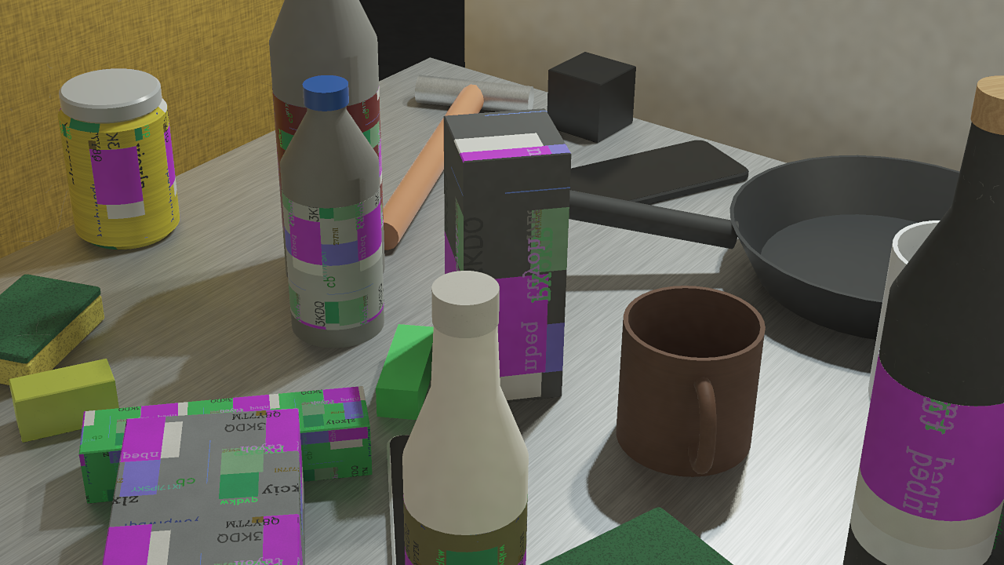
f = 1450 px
Query: Check whether the distance from the camera to the bottle at [465, 440] exceeds 33 in.
Result: No
Query: Check whether the distance from the camera to the jar at [118, 158] is below 20 in.
Result: No
Query: Can you tell how far the sponge at [44, 323] is from the camera, in inches?
Result: 39.1 in
Query: Okay, the spot at pixel [915, 128] versus the spot at pixel [529, 334]: which one's closer to the camera?
Result: The spot at pixel [529, 334]
Query: What's the range from the camera to the spot at pixel [855, 453], in inches?
Result: 36.4 in
